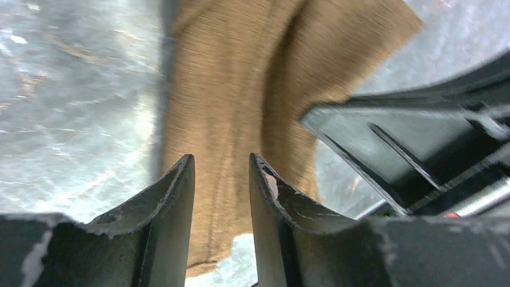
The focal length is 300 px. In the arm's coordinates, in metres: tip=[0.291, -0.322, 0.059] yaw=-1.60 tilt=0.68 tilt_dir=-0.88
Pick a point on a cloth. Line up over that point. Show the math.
Cloth: pixel (237, 75)
Spot straight below the gripper: (183, 126)
Offset right in the image ≈ 0.038 m
Offset up in the image ≈ 0.027 m
Image right, in the arm's axes = (cos(yaw), sin(yaw)) = (cos(-1.60), sin(-1.60)) = (-0.029, -1.000)
Image up, in the arm's axes = (-sin(yaw), cos(yaw)) = (1.000, -0.029)
Move = offset right * image right + offset up * image up = 0.038 * (-0.029, -1.000) + 0.027 * (1.000, -0.029) = (0.026, -0.039) m
Goal = tip + move = (0.291, -0.322) + (0.026, -0.039) = (0.317, -0.361) m
Distance to move = sqrt(0.026^2 + (-0.039)^2) = 0.047 m
Lined up before moving (within 0.02 m)? 0.047 >= 0.02, so no
